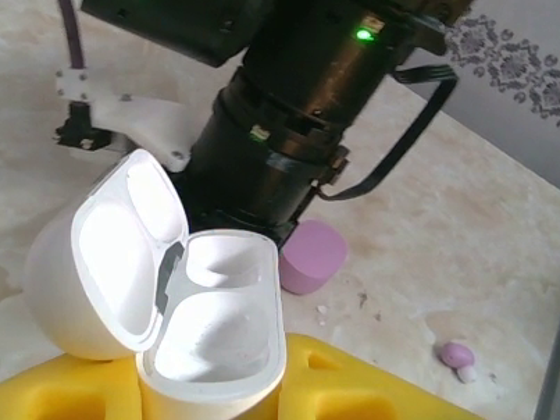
[INFO] the point at (39, 143) depth beyond the point at (60, 251): 301 millimeters
[INFO] camera range to the point at (109, 370): 71 millimeters
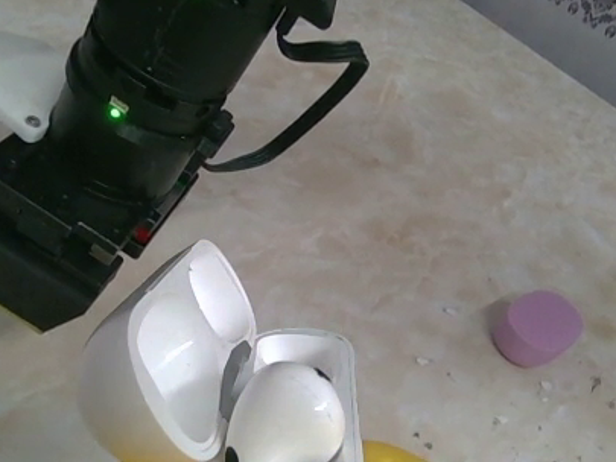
[INFO] the point at (242, 125) depth beyond the point at (487, 324): 87 millimeters
[INFO] camera range to the point at (536, 357): 369 millimeters
